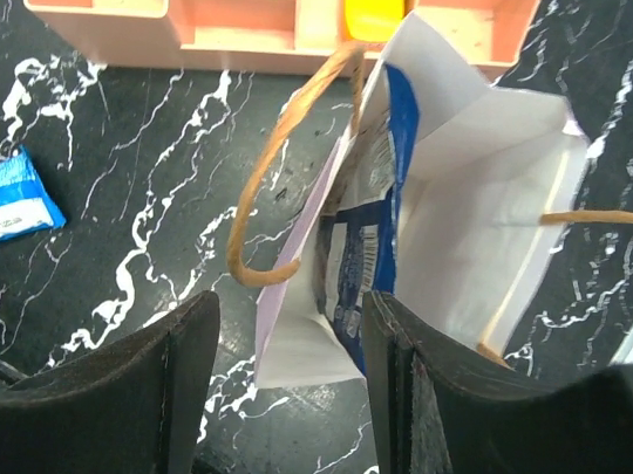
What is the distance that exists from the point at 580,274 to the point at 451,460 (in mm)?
376

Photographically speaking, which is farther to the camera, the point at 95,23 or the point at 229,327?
the point at 229,327

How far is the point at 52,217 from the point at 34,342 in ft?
0.328

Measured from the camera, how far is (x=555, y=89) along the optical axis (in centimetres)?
38.4

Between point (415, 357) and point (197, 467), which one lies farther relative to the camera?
point (197, 467)

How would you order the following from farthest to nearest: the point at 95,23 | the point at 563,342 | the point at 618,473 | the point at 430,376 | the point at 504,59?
the point at 563,342 > the point at 504,59 > the point at 95,23 > the point at 430,376 > the point at 618,473

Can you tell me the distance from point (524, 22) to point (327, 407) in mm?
323

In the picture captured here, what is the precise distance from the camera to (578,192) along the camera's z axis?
384mm

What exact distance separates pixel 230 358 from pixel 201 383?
0.252 m

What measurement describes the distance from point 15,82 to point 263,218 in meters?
0.219

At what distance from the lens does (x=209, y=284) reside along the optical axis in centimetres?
36.5

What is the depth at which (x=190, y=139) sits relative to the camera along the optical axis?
0.365m

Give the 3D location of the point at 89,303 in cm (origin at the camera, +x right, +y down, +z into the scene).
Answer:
(-17.8, 5.3, 35.9)

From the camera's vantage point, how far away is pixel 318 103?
372 millimetres

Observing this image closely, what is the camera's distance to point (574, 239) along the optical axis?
0.384 metres

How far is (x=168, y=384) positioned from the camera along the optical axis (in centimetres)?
9.3

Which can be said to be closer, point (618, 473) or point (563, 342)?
point (618, 473)

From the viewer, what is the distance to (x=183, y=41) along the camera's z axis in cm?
32.4

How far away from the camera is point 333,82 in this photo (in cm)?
37.3

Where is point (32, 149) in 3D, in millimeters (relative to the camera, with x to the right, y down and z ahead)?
(-222, -69, 358)

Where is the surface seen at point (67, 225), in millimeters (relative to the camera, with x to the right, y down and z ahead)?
(-195, -9, 359)

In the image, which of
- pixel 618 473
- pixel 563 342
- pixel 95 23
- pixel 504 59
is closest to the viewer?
pixel 618 473

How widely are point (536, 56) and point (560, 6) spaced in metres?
0.048
